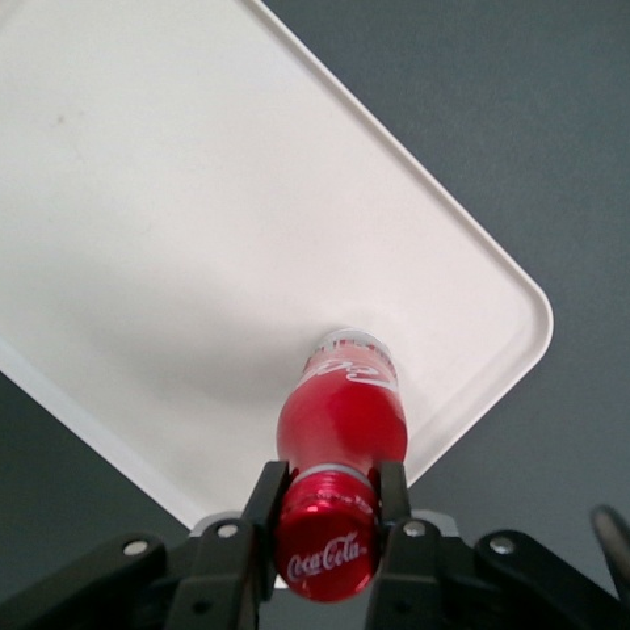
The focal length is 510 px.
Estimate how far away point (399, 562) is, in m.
0.10
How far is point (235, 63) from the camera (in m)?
0.28
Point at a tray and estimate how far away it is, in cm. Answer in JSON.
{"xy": [171, 202], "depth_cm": 28.8}
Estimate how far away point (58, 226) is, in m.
0.29
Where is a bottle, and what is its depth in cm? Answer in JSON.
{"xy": [343, 420], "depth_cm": 15.7}
